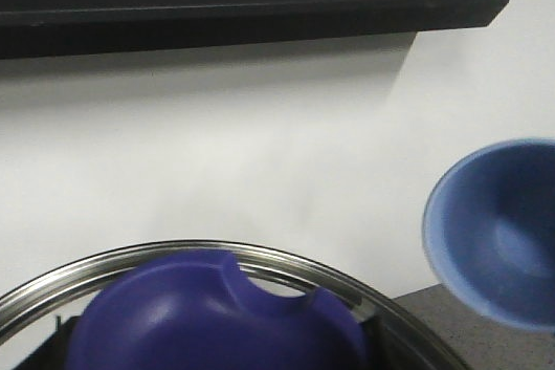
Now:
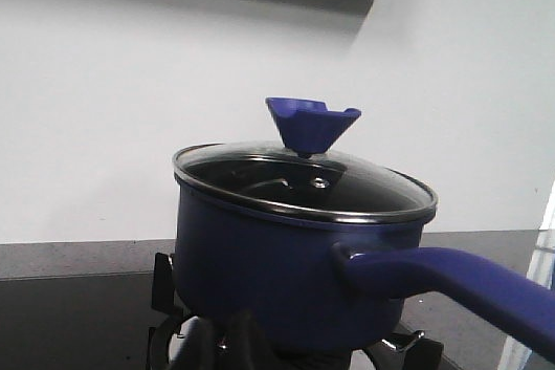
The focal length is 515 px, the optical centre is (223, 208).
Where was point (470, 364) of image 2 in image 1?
out of view
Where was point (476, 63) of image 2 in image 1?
[543, 75]
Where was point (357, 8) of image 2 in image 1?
[398, 43]
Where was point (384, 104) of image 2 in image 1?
[433, 150]
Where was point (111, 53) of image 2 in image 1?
[69, 183]
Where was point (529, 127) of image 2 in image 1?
out of view
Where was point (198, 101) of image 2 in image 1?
[198, 209]
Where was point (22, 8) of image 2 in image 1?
out of view
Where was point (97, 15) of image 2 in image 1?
[39, 137]
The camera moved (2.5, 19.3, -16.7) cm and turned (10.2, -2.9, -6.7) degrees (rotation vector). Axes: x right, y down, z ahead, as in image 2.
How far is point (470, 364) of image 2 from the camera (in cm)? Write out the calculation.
Same point in image 1: out of view, so can't triangulate
Estimated depth ≈ 42.0 cm
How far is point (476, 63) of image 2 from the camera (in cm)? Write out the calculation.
Same point in image 1: (543, 75)
Lens distortion: small
Corrected for the turn = (543, 75) rotated by (-10.2, 2.9, 6.7) degrees = (580, 206)
Parallax in y = 206 - 63 = 143 px
Pixels from centre = 206 - 208 = -2 px
Depth = (focal length × move down - pixels from centre × move ahead) / parallax = (515 × 19.3 - (-2) × (-16.7)) / 143 = (9939.5 - 33.4) / 143 = 9906.1 / 143 = 69.3 cm
